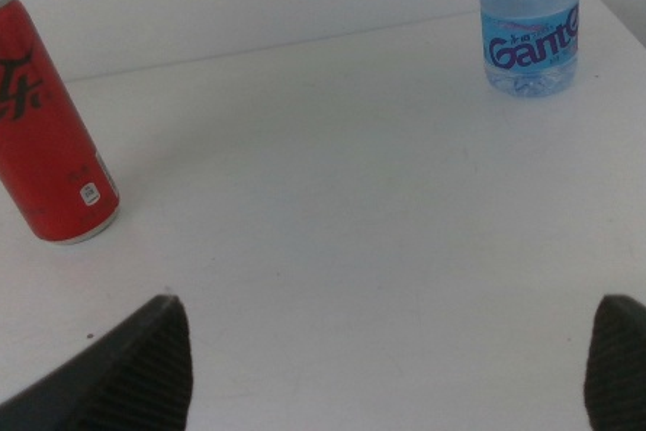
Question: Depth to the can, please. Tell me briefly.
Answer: Roughly 36.7 cm.

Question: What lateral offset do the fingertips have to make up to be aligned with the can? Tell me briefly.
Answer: Close to 19.3 cm to the left.

